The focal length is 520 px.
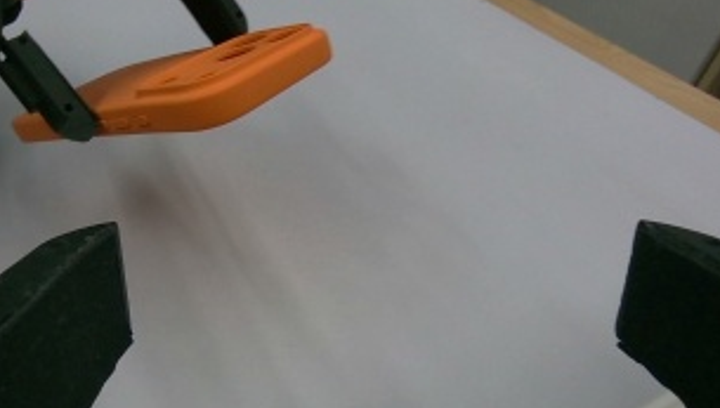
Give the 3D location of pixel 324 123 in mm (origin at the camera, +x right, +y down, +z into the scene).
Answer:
(-26, -57, 362)

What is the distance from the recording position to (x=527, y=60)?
1.527 ft

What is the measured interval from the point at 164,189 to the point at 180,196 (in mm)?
12

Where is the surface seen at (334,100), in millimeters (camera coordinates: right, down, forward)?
(-20, -78, 385)

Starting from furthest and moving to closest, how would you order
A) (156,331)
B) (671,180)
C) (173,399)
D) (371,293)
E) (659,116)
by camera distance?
(659,116), (671,180), (371,293), (156,331), (173,399)

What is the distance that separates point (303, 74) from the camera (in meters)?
0.186

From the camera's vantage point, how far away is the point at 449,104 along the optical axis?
396mm

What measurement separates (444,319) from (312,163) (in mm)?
132

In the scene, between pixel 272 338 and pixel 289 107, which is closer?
pixel 272 338

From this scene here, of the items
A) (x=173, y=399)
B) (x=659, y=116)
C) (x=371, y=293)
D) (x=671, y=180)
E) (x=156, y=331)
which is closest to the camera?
(x=173, y=399)

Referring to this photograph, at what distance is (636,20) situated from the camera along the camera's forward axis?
1.434 meters

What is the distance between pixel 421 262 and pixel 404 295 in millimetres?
25

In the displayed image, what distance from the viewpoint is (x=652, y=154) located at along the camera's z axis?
376mm

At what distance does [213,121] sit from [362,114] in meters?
0.225

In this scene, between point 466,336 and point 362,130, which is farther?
point 362,130

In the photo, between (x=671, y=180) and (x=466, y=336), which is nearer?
(x=466, y=336)

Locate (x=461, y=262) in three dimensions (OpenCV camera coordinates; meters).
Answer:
(0.054, 0.032, 0.280)

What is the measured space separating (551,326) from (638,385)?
43 millimetres

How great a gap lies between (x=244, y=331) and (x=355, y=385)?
56 mm

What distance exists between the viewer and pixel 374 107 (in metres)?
0.383

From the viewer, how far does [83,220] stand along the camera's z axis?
0.270 meters

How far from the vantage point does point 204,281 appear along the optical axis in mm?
252

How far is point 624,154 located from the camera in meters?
0.372
